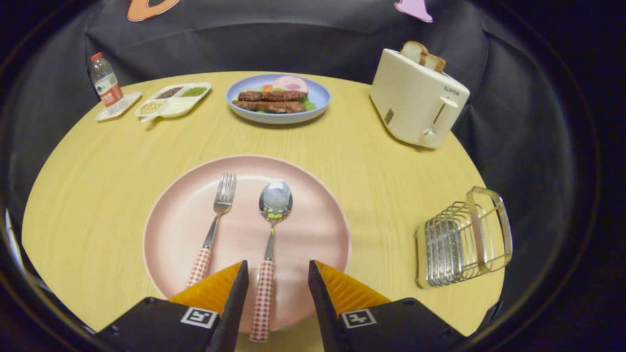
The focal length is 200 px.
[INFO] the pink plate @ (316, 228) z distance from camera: 19 cm
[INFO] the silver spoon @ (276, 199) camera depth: 21 cm
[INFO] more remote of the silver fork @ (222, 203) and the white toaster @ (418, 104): the white toaster
